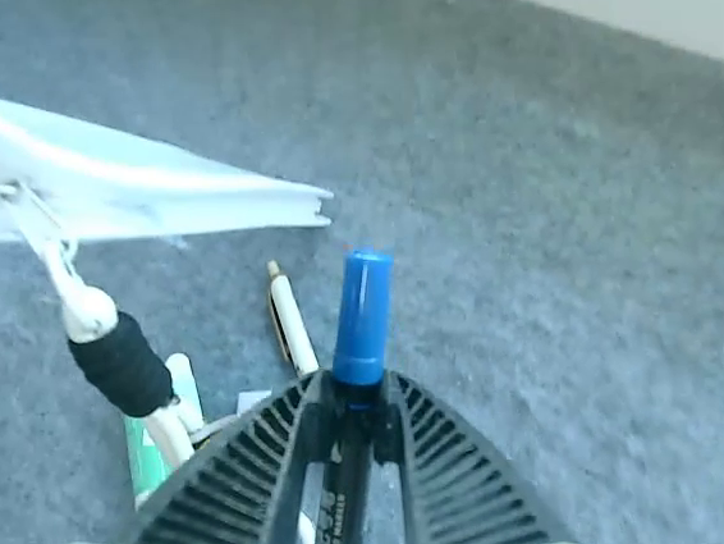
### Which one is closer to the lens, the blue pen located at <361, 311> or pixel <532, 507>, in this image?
pixel <532, 507>

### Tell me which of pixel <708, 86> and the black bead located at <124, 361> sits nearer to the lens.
the black bead located at <124, 361>

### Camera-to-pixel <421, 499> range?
9.0cm

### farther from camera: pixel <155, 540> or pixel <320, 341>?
pixel <320, 341>

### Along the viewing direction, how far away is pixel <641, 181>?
33.3cm

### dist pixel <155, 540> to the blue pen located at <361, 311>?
5.8cm

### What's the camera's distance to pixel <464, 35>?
42.4cm

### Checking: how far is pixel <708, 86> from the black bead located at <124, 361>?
40.5cm

